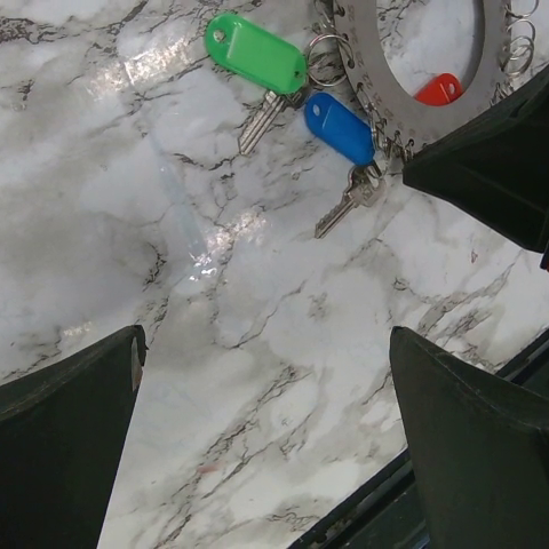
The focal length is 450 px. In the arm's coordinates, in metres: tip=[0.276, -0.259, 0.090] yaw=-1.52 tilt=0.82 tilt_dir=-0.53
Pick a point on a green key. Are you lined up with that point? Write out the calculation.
Green key: pixel (244, 48)
Spot straight below the gripper: (191, 289)
Error right in the image ≈ 0.026 m
Error up in the image ≈ 0.108 m
Image right, in the arm's axes = (cos(yaw), sin(yaw)) = (cos(-1.52), sin(-1.52)) = (0.051, -0.999)
Image up, in the arm's axes = (-sin(yaw), cos(yaw)) = (0.999, 0.051)
Move = error right · image right + error up · image up = 0.026 · (0.051, -0.999) + 0.108 · (0.999, 0.051) = (0.109, -0.020) m
Target = tip + move = (0.276, -0.259) + (0.109, -0.020) = (0.385, -0.279) m
Distance to move = √(0.109² + (-0.020)²) = 0.111 m
Lined up (within 0.02 m)? 0.111 ≥ 0.02, so no
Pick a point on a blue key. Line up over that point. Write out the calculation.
Blue key: pixel (335, 125)
Spot straight below the gripper: (191, 289)
Error right in the image ≈ 0.075 m
Error up in the image ≈ 0.078 m
Image right, in the arm's axes = (cos(yaw), sin(yaw)) = (cos(-1.52), sin(-1.52)) = (0.051, -0.999)
Image up, in the arm's axes = (-sin(yaw), cos(yaw)) = (0.999, 0.051)
Move = error right · image right + error up · image up = 0.075 · (0.051, -0.999) + 0.078 · (0.999, 0.051) = (0.082, -0.071) m
Target = tip + move = (0.276, -0.259) + (0.082, -0.071) = (0.358, -0.330) m
Distance to move = √(0.082² + (-0.071)²) = 0.108 m
Already lined up (within 0.02 m)? 0.108 ≥ 0.02, so no
